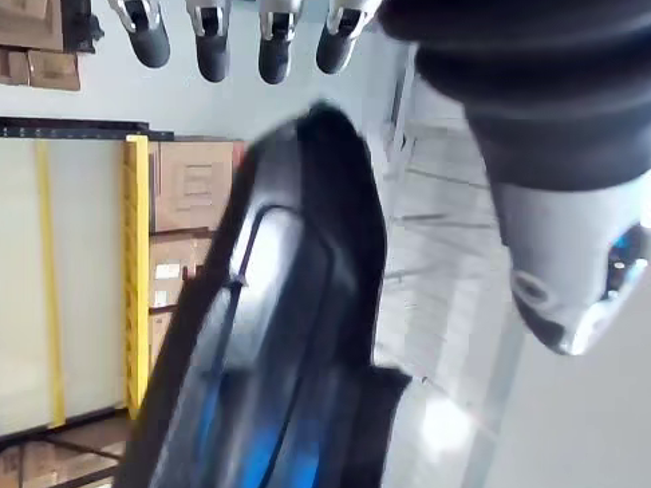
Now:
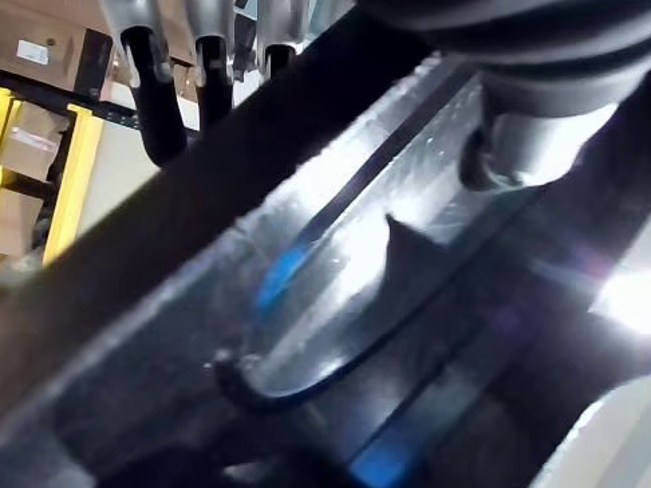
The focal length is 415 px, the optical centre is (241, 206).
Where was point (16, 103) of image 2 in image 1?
out of view
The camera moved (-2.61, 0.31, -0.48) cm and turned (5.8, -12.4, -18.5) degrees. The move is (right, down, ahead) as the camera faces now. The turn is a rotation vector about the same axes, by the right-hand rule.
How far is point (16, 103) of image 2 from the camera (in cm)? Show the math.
In image 1: out of view, so can't triangulate
Depth by eye ≈ 146.0 cm
